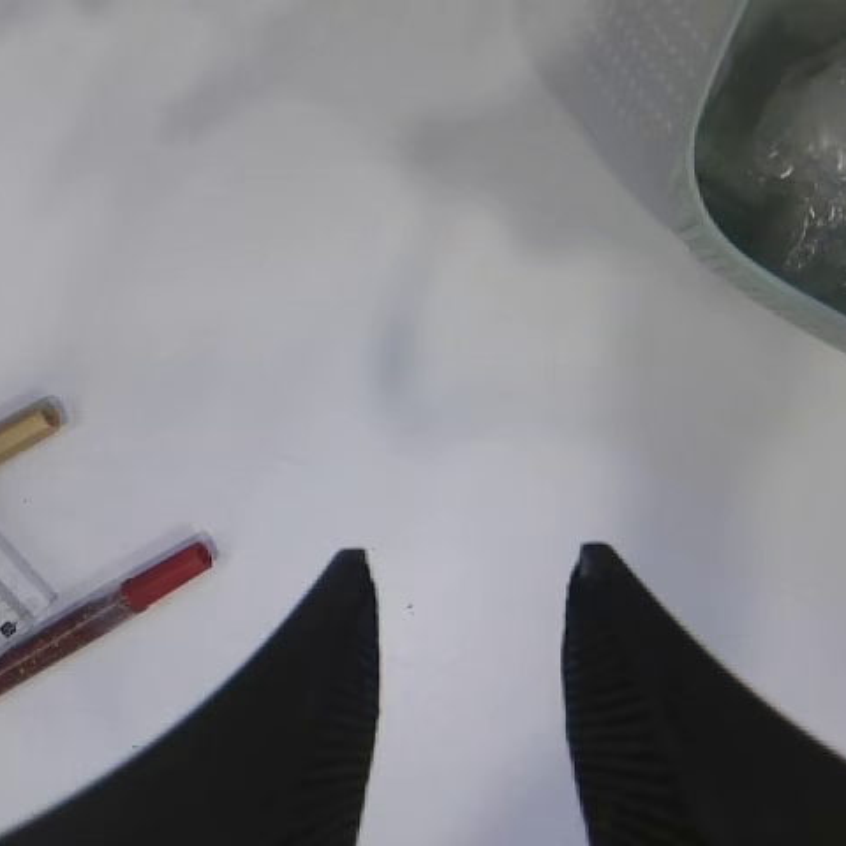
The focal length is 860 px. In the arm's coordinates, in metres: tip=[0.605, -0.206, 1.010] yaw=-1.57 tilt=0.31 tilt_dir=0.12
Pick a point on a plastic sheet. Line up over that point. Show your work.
Plastic sheet: at (832, 140)
Spot straight below the gripper: (475, 388)
Error right in the picture ~ 0.120 m
Error up in the picture ~ 0.087 m
Picture right, in the arm's axes = (cos(yaw), sin(yaw)) = (cos(-1.57), sin(-1.57)) = (0.001, -1.000)
Picture up, in the arm's axes = (-sin(yaw), cos(yaw)) = (1.000, 0.001)
Move = error right * picture right + error up * picture up = 0.120 * (0.001, -1.000) + 0.087 * (1.000, 0.001) = (0.087, -0.120) m
Target = tip + move = (0.605, -0.206) + (0.087, -0.120) = (0.692, -0.326) m
Distance to move = sqrt(0.087**2 + (-0.120)**2) = 0.148 m
Lined up before the move (within 0.02 m)? 0.148 >= 0.02, so no
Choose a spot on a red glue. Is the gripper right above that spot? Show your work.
Red glue: at (67, 617)
Spot straight below the gripper: (475, 388)
Error right in the picture ~ -0.158 m
Error up in the picture ~ -0.088 m
Picture right, in the arm's axes = (cos(yaw), sin(yaw)) = (cos(-1.57), sin(-1.57)) = (0.001, -1.000)
Picture up, in the arm's axes = (-sin(yaw), cos(yaw)) = (1.000, 0.001)
Move = error right * picture right + error up * picture up = -0.158 * (0.001, -1.000) + (-0.088) * (1.000, 0.001) = (-0.088, 0.158) m
Target = tip + move = (0.605, -0.206) + (-0.088, 0.158) = (0.517, -0.048) m
Distance to move = sqrt((-0.088)**2 + 0.158**2) = 0.181 m
Lined up (within 0.02 m)? 0.181 >= 0.02, so no
